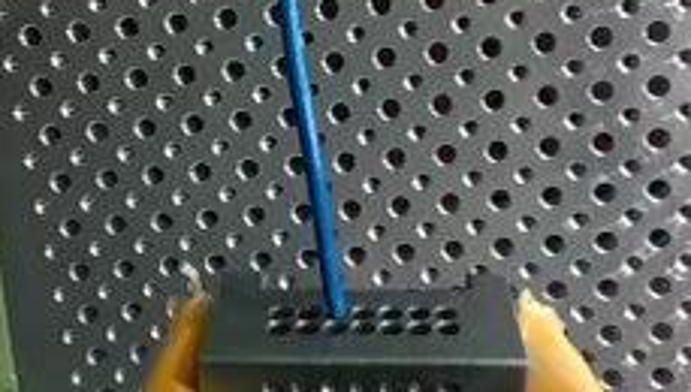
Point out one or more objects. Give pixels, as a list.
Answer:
- dark grey connector (363,339)
- blue cable (303,73)

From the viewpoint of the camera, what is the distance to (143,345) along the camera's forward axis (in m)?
0.400

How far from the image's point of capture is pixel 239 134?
0.365 meters

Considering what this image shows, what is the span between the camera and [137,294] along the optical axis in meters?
0.392

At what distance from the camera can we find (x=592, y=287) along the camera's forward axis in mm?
367

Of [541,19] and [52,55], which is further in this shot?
[52,55]

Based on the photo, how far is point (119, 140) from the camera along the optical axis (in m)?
0.373

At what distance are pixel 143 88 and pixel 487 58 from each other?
137mm

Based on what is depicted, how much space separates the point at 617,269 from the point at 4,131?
0.842ft

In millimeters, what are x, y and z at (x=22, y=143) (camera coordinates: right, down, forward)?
(-134, -22, 378)

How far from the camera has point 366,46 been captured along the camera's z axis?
0.349 meters

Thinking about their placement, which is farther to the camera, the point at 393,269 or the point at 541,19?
the point at 393,269

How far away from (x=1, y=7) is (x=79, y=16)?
0.032 m

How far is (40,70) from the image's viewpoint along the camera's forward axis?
0.368 metres

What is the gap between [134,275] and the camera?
0.390 meters

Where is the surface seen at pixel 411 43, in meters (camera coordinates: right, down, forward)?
(0.025, -0.058, 0.347)

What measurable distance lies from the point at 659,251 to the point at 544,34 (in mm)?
98

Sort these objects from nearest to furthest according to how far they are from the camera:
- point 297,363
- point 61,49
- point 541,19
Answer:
point 297,363
point 541,19
point 61,49
